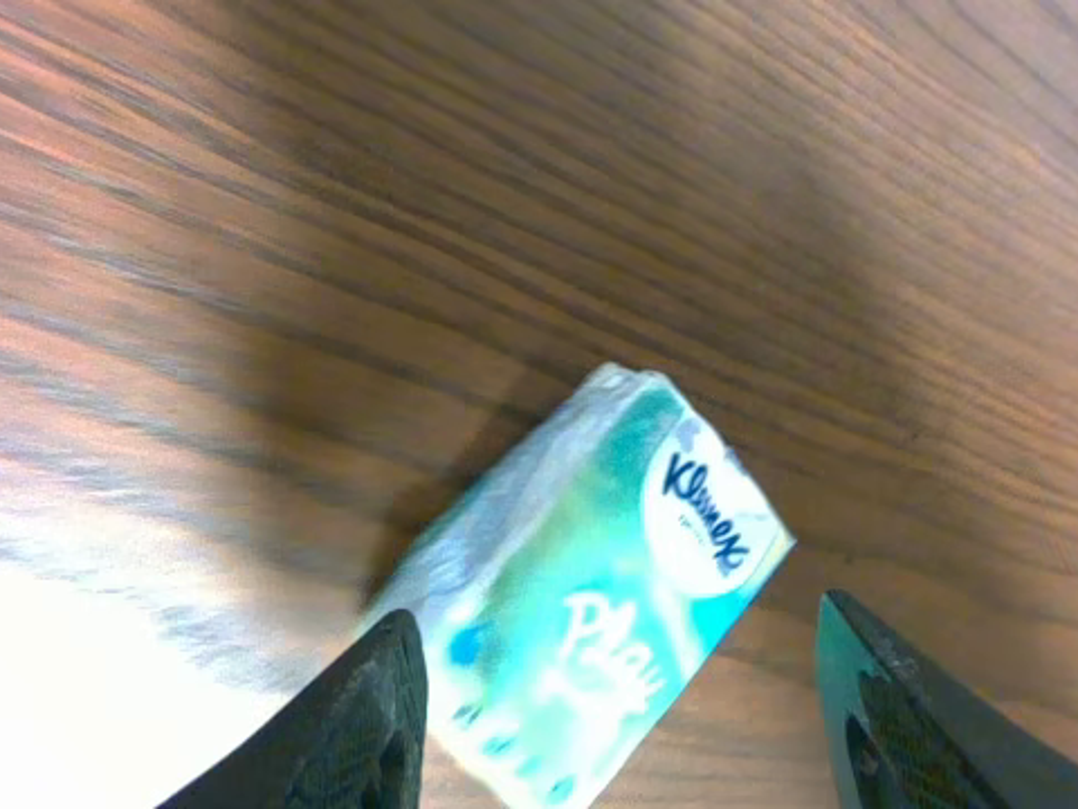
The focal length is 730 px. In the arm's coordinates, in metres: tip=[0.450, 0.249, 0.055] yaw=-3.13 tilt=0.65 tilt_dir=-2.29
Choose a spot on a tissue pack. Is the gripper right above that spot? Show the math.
Tissue pack: at (573, 607)
Going straight down, the gripper lands at: (520, 616)
Offset right in the picture ≈ 0.010 m
Offset up in the picture ≈ 0.000 m
Picture right, in the arm's axes = (cos(yaw), sin(yaw)) = (cos(-3.13), sin(-3.13)) = (-1.000, -0.012)
Picture up, in the arm's axes = (-sin(yaw), cos(yaw)) = (0.012, -1.000)
Move = offset right × picture right + offset up × picture up = 0.010 × (-1.000, -0.012) + 0.000 × (0.012, -1.000) = (-0.010, 0.000) m
New position = tip + move = (0.450, 0.249) + (-0.010, 0.000) = (0.440, 0.249) m
Length of the move = √((-0.010)² + 0.000²) = 0.010 m
Lined up (within 0.02 m)? 0.010 < 0.02, so yes
